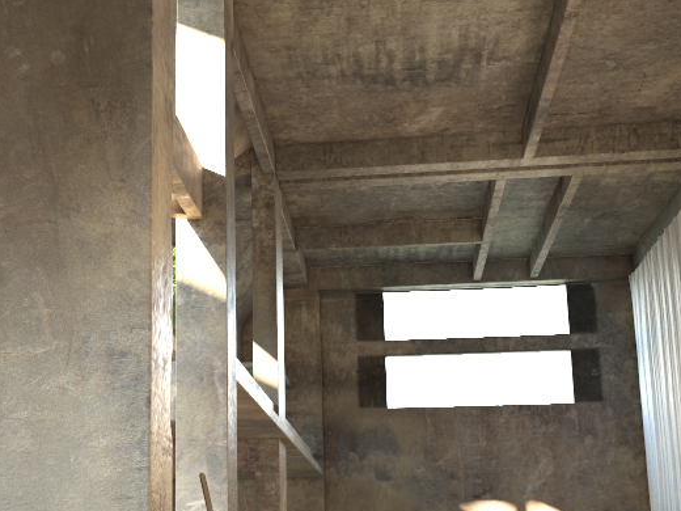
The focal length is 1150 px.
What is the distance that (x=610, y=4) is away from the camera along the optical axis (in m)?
17.0

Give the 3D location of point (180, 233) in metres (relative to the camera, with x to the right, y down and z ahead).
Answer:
(-1.93, -0.26, 13.77)

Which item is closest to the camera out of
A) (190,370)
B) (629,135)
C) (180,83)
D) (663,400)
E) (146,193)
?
(146,193)

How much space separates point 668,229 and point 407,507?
9410 mm

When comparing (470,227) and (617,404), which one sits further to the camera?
(617,404)

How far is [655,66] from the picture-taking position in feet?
62.8

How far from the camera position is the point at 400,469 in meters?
29.4

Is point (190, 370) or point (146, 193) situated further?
point (190, 370)

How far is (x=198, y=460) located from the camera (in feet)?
42.8

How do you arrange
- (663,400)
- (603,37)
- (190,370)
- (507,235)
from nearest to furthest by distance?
(190,370)
(603,37)
(663,400)
(507,235)

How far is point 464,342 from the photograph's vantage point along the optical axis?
99.1 ft

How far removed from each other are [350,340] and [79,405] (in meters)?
24.2

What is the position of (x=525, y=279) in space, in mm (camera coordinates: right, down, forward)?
(4722, 648, 30220)

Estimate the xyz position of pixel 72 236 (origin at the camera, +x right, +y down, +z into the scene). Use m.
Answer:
(-1.56, -0.11, 6.59)

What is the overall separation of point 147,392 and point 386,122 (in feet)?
49.4

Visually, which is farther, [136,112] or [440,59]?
[440,59]

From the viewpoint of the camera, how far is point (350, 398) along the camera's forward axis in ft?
98.4

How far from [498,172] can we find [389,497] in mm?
10615

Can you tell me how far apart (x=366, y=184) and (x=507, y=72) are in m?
4.31

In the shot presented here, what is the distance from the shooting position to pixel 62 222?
6.62 m

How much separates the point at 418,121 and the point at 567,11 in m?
5.33

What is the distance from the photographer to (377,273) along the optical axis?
1200 inches

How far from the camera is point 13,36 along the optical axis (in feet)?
22.8
